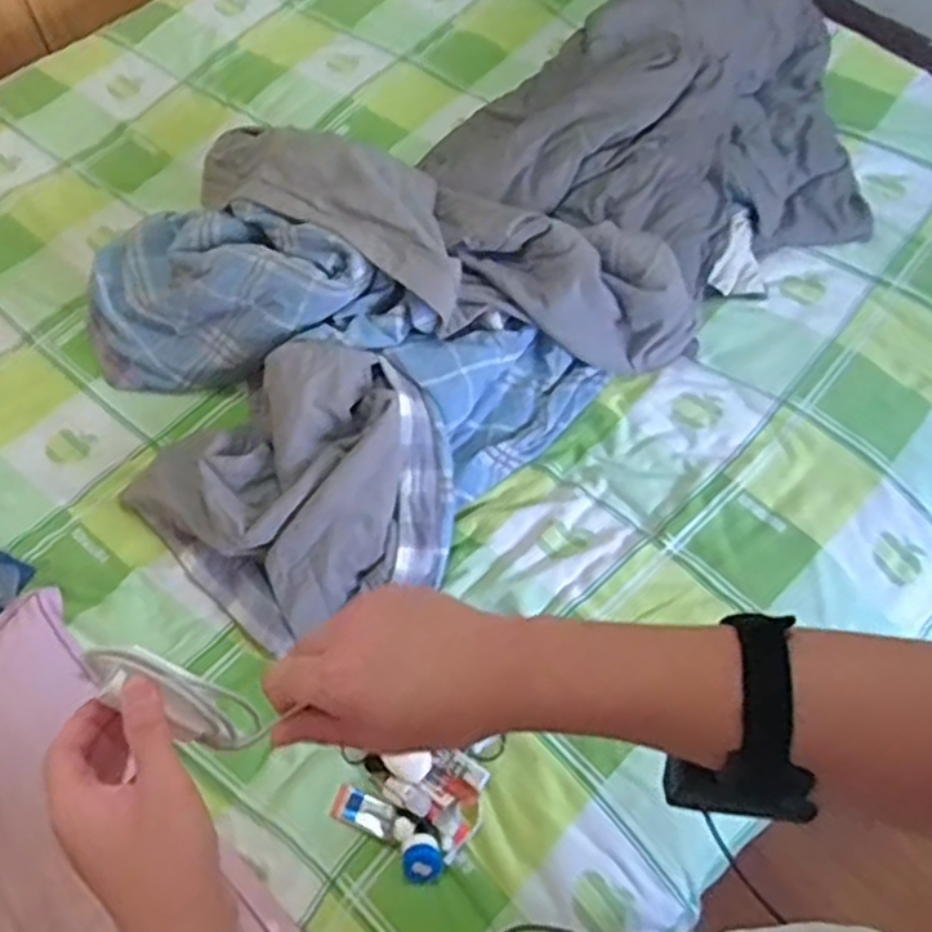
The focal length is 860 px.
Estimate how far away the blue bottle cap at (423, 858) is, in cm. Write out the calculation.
Edge pixels: (423, 832), (423, 884)
Real size ≈ 5.9 cm
Size in the image = 884 − 832 = 52 px
Distance from the camera = focal length × real size / size in the image = 860 × 5.9 / 52 = 97.6 cm
